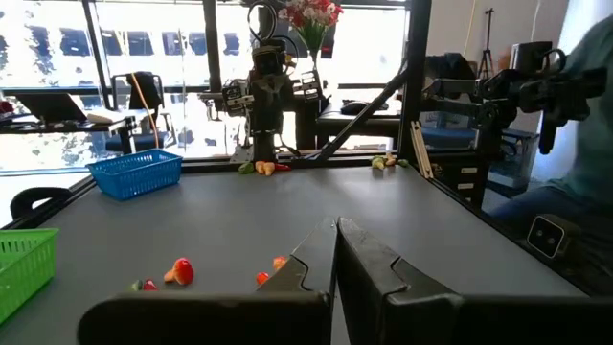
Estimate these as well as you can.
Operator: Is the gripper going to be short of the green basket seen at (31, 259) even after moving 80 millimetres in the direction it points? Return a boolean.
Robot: true
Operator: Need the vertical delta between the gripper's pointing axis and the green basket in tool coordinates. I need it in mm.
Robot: A correction of 140 millimetres down.
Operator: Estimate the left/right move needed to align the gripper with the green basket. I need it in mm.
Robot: Roughly 307 millimetres to the left.
